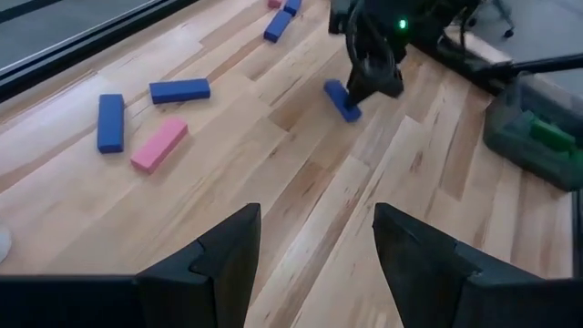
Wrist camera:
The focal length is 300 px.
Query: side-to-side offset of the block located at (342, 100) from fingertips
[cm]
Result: That's 6.5 centimeters to the right.
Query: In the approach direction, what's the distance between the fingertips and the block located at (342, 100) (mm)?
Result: Approx. 376 millimeters.
